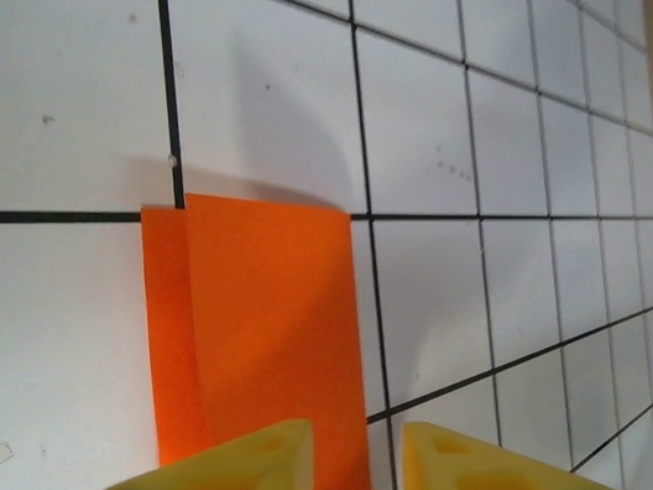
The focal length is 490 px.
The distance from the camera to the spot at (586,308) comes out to 40.7 cm.
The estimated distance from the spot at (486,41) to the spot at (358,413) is 26.5 cm.
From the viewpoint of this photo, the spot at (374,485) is 23.5 cm away.
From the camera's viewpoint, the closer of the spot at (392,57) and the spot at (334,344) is the spot at (334,344).
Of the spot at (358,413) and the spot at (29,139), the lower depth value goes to the spot at (29,139).
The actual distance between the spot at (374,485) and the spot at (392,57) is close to 22.5 cm.
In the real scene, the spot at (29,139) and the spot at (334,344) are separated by 13.7 cm, point to point.
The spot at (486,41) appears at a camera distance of 33.8 cm.
